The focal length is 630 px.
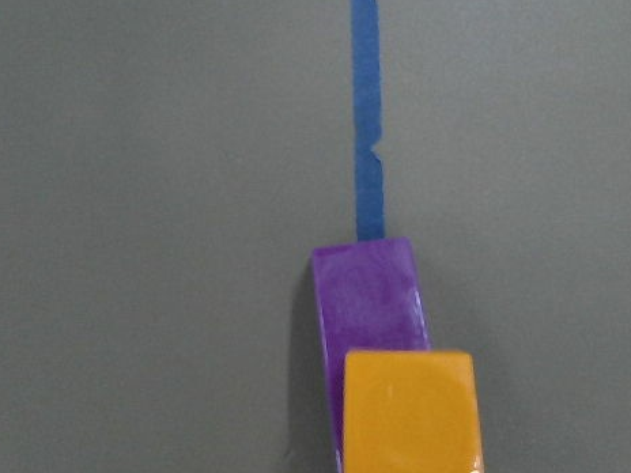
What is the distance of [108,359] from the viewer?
0.213 m

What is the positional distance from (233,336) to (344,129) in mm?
80

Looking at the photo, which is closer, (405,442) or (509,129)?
(405,442)

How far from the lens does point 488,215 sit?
21.5cm

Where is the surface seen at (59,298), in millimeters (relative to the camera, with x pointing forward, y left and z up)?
(215, 84, -20)

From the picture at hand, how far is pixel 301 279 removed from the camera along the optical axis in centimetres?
21.4

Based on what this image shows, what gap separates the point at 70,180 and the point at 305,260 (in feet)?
0.276

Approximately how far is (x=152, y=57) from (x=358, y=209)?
0.294 ft

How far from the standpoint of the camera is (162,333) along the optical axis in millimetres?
213

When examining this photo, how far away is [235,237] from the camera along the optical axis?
0.707 feet

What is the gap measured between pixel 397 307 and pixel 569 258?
0.223 ft

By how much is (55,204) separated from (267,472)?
11.3 centimetres

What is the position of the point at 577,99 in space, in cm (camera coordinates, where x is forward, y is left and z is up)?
(21.8, -9.4, 4.9)

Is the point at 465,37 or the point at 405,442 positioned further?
the point at 465,37

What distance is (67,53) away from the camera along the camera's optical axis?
223mm

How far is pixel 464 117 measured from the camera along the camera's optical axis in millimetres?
218

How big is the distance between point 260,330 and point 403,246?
5.6cm

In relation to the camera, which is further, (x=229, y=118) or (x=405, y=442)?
(x=229, y=118)

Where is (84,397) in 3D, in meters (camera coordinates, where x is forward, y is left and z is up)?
(0.212, 0.074, -0.052)

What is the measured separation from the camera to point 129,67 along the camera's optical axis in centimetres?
22.2

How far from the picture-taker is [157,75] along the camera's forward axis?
0.727 ft
